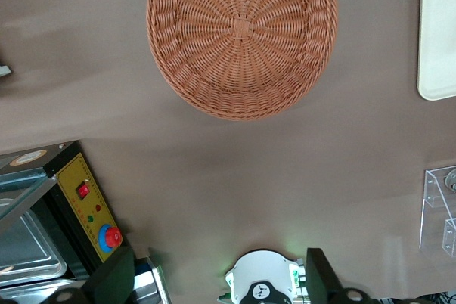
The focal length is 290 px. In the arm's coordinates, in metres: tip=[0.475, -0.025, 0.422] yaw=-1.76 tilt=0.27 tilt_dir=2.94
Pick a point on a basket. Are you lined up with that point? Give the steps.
Basket: at (242, 38)
Spot straight below the gripper: (236, 93)
Gap right in the image ≈ 0.012 m
Gap up in the image ≈ 0.094 m
Image right, in the arm's axes = (cos(yaw), sin(yaw)) = (cos(-1.76), sin(-1.76)) = (-0.188, -0.982)
Image up, in the arm's axes = (-sin(yaw), cos(yaw)) = (0.982, -0.188)
Move = gap right × image right + gap up × image up = 0.012 × (-0.188, -0.982) + 0.094 × (0.982, -0.188) = (0.090, -0.029) m
New position = tip + move = (0.475, -0.025) + (0.090, -0.029) = (0.565, -0.054) m
Distance to move = √(0.090² + (-0.029)²) = 0.095 m
Lined up (within 0.02 m)? 0.095 ≥ 0.02, so no
